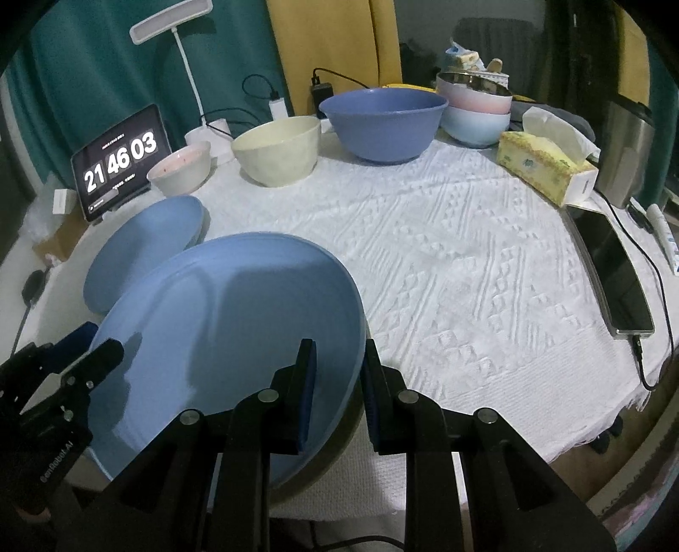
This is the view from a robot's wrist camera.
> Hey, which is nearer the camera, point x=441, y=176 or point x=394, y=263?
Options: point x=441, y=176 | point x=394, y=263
point x=394, y=263
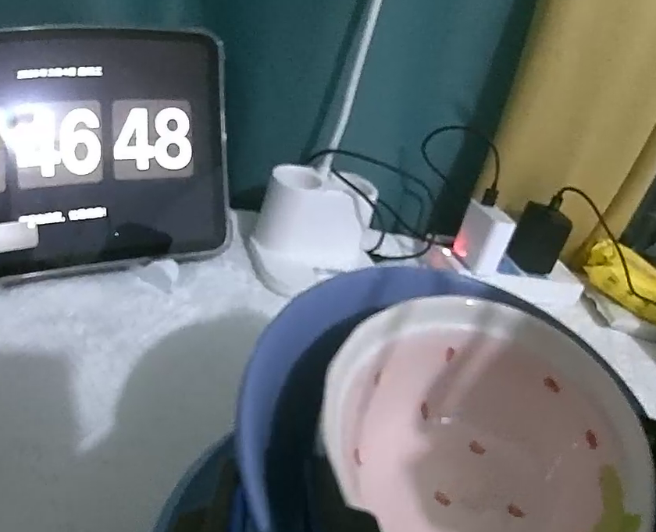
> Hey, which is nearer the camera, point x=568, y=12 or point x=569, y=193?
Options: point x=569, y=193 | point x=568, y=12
point x=568, y=12
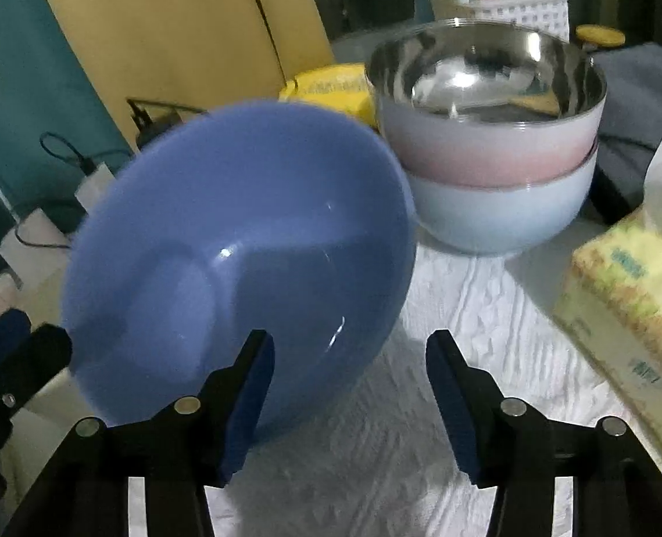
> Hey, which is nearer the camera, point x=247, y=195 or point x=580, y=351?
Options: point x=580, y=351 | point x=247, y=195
point x=580, y=351
